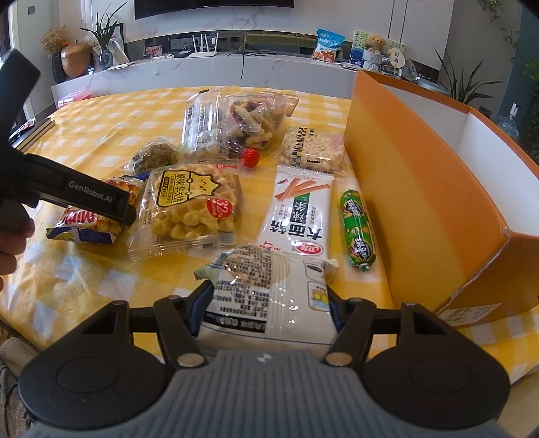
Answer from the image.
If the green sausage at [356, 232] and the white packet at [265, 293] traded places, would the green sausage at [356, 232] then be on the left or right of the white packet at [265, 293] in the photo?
left
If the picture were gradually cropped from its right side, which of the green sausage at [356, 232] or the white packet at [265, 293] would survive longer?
the white packet
